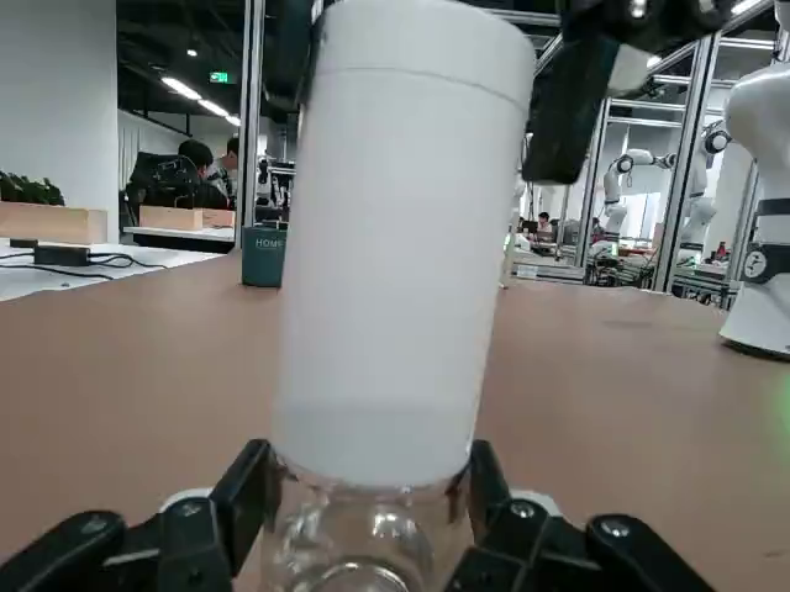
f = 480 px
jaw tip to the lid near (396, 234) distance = 80 mm
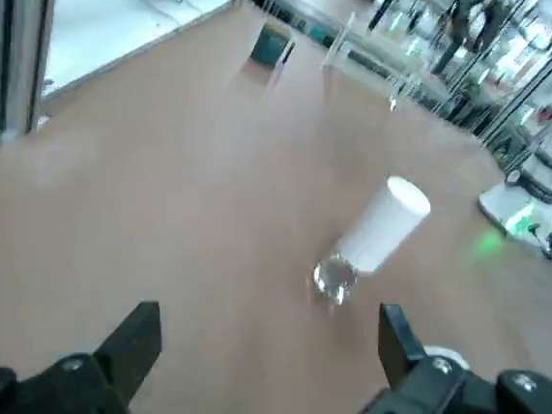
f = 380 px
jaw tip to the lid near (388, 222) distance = 307 mm
